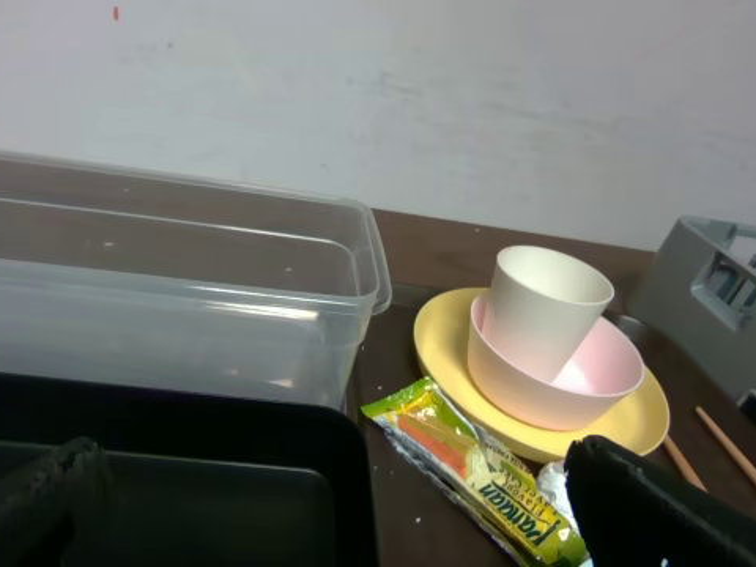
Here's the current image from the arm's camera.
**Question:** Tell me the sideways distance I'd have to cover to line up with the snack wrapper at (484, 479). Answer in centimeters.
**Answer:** Right 8.6 cm

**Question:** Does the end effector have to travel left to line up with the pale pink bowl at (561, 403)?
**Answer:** No

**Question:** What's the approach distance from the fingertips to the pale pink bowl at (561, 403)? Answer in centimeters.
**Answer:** About 18.0 cm

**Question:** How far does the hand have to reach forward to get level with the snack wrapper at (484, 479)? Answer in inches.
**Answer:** About 5.7 in

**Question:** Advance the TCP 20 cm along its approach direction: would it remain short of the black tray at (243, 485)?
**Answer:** No

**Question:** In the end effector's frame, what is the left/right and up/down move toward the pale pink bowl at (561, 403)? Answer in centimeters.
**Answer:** Right 14.0 cm and down 13.3 cm

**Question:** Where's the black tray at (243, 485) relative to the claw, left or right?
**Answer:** Left

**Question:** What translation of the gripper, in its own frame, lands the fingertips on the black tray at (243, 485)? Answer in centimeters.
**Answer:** Left 4.9 cm, down 14.2 cm and forward 12.5 cm

